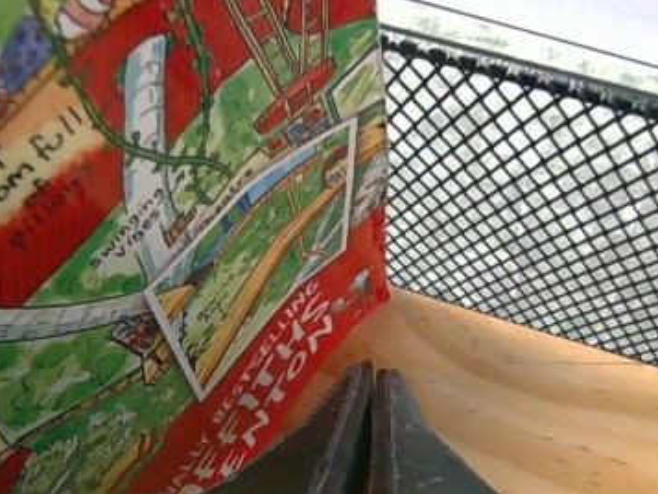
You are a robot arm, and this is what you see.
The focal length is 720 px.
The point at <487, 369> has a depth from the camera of 6.3in.
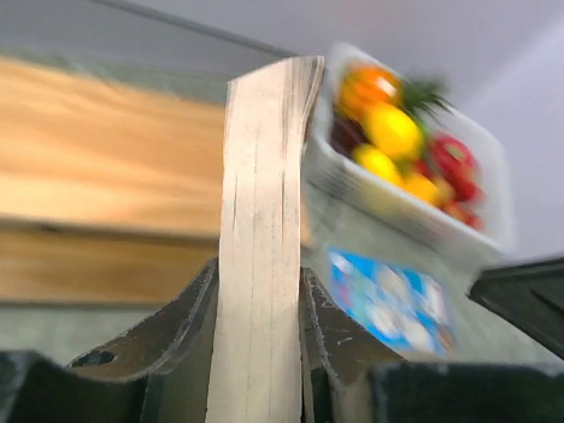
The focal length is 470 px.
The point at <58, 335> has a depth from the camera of 18.1in.
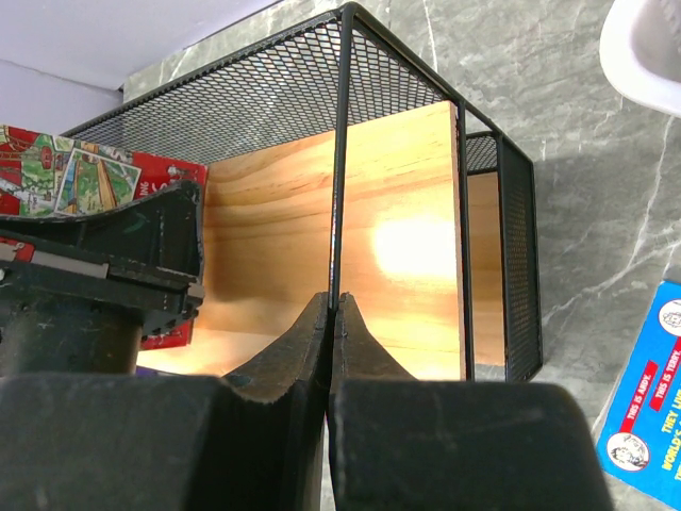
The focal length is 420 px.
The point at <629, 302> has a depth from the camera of 11.4in.
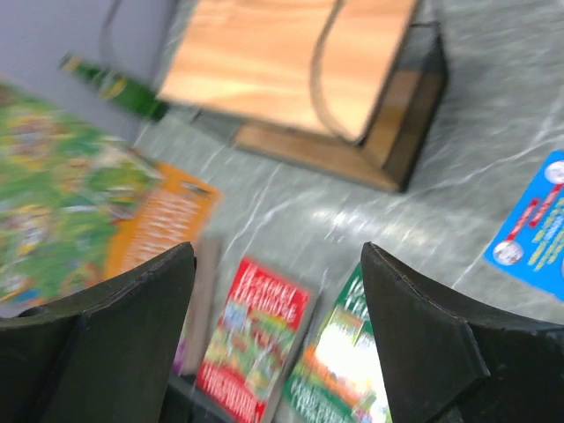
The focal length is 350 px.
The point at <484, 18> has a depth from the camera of 16.3in.
